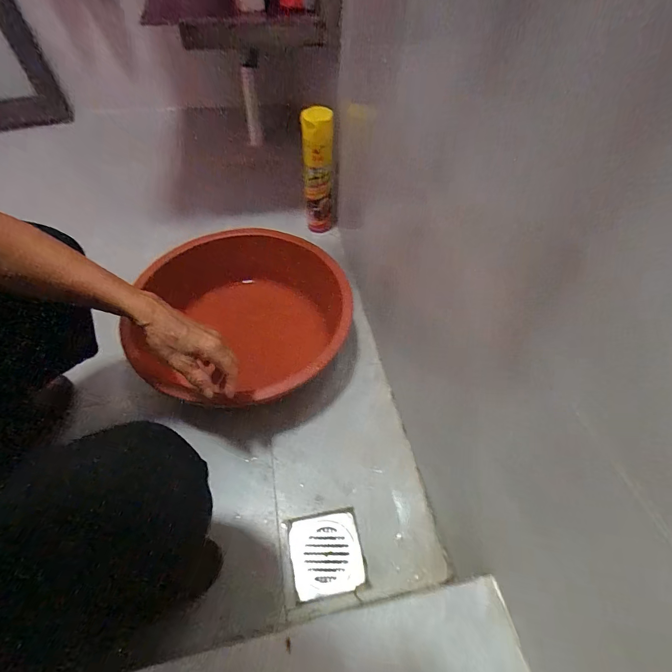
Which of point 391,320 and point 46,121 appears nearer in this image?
point 391,320

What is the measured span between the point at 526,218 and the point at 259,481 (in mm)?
711

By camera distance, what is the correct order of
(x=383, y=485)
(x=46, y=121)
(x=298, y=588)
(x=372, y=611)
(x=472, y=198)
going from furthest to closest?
(x=46, y=121) → (x=472, y=198) → (x=383, y=485) → (x=298, y=588) → (x=372, y=611)

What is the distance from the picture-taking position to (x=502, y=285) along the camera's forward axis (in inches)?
34.62

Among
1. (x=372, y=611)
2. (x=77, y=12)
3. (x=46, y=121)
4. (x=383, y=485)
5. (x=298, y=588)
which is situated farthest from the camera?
(x=46, y=121)

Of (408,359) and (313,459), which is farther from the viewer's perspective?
(408,359)

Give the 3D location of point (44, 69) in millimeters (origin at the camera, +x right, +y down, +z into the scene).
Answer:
(-923, -846, 1113)

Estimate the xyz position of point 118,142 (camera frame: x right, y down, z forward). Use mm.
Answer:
(-777, -689, 1252)

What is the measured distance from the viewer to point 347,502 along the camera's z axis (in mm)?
546

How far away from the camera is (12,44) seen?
1.06 meters

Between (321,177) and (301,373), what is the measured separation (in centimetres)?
50.3

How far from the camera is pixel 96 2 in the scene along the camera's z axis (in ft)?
3.29

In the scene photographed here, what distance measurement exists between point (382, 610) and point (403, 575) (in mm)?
145

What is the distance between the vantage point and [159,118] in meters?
1.18

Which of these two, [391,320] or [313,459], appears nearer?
[313,459]

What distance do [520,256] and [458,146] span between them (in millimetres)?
340

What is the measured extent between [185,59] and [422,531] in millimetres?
1318

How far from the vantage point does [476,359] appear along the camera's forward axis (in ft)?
3.36

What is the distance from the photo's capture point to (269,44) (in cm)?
73.7

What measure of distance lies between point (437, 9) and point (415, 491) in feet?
1.92

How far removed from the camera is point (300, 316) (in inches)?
31.04

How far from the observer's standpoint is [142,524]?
472 mm

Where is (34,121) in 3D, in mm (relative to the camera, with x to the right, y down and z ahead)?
(-1027, -729, 1193)
